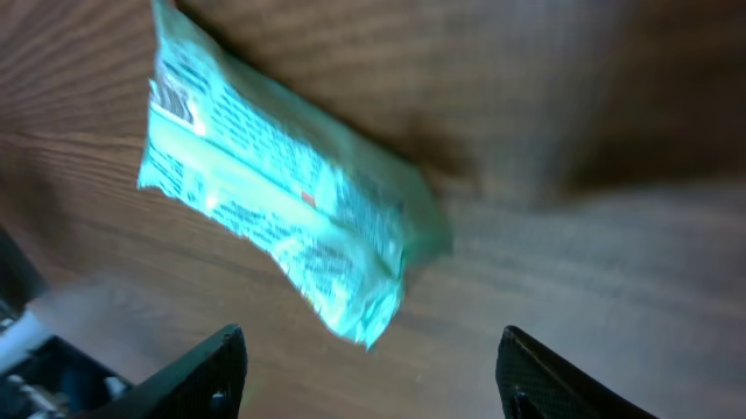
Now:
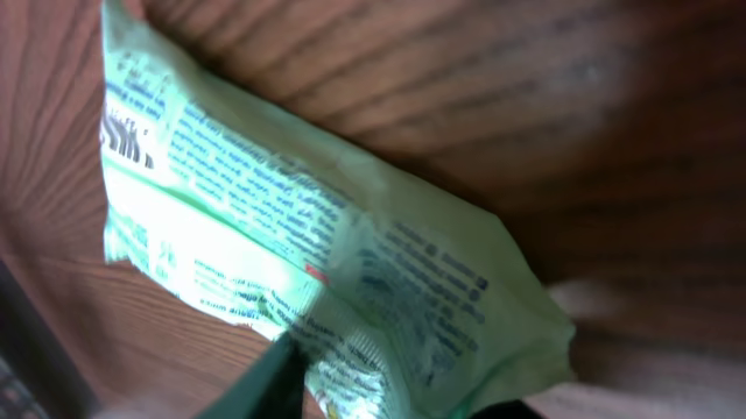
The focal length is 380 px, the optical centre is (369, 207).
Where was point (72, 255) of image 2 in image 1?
[29, 129]
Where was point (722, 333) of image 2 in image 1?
[518, 192]
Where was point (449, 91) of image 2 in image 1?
[384, 20]
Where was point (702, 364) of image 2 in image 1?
[508, 212]
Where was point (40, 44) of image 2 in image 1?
out of view
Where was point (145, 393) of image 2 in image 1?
[100, 268]
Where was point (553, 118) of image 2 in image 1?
[444, 48]
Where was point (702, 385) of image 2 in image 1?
[507, 225]
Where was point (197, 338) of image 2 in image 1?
[163, 210]
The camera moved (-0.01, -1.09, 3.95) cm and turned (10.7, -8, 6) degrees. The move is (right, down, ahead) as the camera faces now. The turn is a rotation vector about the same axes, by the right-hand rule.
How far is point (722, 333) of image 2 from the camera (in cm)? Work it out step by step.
In image 1: (518, 192)
Lens distortion: small
Without the rotation = (518, 192) rotated by (-10.7, 8, -6) degrees = (586, 245)
Shift in x = 586 - 722 = -136 px
Pixels from centre = 586 - 369 = 217 px
Depth = (focal length · move right - pixels from centre · move ahead) / shift = (380 · (-0.01) - 217 · 3.95) / (-136) = (-3.8 - 857.15) / (-136) = -860.95 / (-136) = 6.3 cm
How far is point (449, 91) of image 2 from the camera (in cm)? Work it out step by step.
In image 1: (384, 20)
Lens distortion: small
Without the rotation = (384, 20) rotated by (-10.7, 8, -6) degrees = (420, 97)
Shift in x = 420 - 449 = -29 px
Pixels from centre = 420 - 369 = 51 px
Depth = (focal length · move right - pixels from centre · move ahead) / shift = (380 · (-0.01) - 51 · 3.95) / (-29) = (-3.8 - 201.45) / (-29) = -205.25 / (-29) = 7.1 cm
